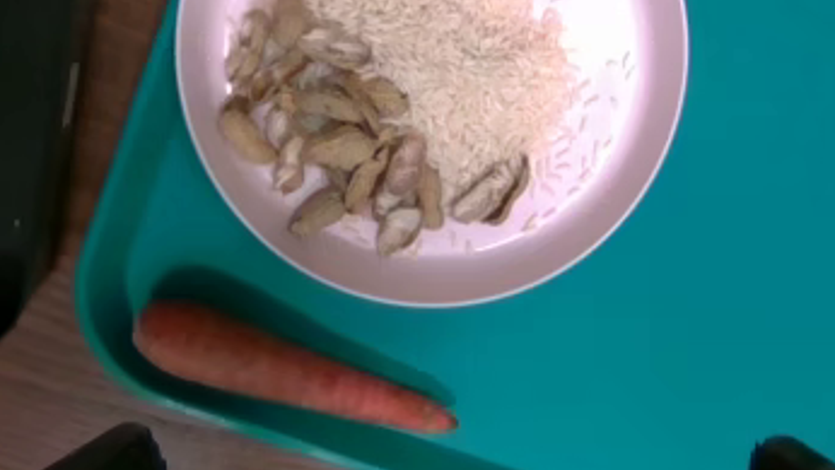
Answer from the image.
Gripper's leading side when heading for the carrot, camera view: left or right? Left
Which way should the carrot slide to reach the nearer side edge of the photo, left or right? Left
